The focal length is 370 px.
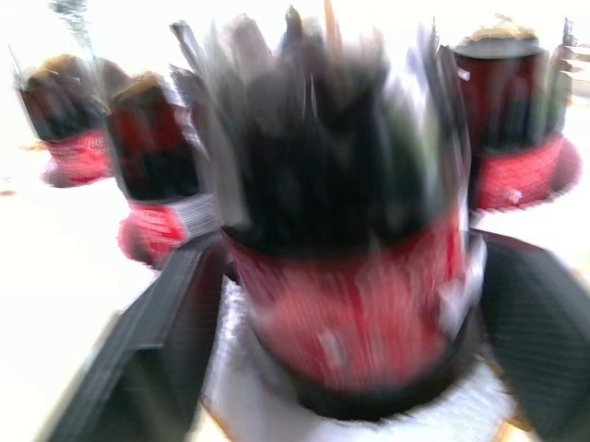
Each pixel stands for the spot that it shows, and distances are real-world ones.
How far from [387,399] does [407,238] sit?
36mm

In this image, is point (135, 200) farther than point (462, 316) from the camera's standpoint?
Yes

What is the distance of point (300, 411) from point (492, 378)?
4.4 cm

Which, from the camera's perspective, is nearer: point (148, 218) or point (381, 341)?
point (381, 341)

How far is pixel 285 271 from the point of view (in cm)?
6.3

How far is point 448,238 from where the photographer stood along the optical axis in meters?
0.06

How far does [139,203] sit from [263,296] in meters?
0.07

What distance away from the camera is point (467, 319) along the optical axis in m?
0.07

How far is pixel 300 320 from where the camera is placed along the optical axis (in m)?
0.07

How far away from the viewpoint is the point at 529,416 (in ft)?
0.21

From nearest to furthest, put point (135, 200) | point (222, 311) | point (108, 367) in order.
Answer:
point (108, 367)
point (222, 311)
point (135, 200)

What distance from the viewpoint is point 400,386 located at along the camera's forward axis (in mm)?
72

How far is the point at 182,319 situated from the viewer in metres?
0.06

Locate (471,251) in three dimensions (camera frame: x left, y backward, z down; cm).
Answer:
(-3.5, -7.0, 0.6)

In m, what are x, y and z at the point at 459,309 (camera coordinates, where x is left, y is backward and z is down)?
(-0.033, -0.070, 0.018)

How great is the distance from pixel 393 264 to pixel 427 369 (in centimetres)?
2.8

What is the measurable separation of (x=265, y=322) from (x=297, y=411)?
27 millimetres

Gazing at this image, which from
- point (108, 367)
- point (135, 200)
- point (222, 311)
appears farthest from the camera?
point (135, 200)

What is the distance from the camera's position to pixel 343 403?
0.07 meters

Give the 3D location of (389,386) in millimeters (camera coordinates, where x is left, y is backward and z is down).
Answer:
(-19, -71, 33)

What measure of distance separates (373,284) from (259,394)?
1.85 inches

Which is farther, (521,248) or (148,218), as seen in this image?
(148,218)

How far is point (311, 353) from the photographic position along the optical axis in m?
0.07
